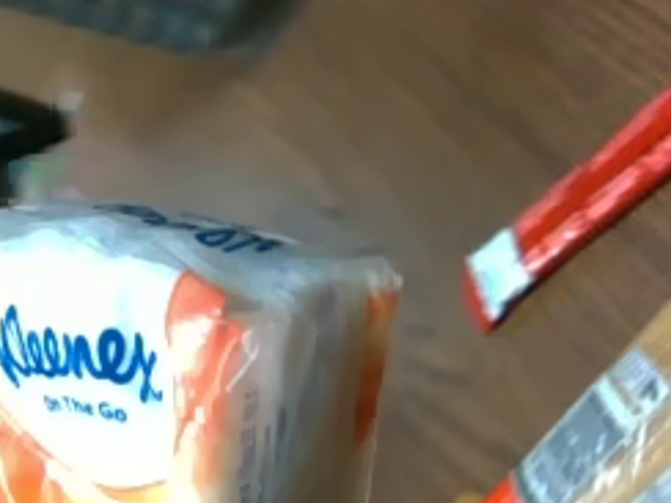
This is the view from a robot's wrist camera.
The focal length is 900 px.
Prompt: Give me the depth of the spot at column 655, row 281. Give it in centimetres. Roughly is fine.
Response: About 32 cm

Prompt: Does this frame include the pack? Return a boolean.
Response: True

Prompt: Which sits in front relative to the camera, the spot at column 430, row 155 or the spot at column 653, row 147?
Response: The spot at column 653, row 147

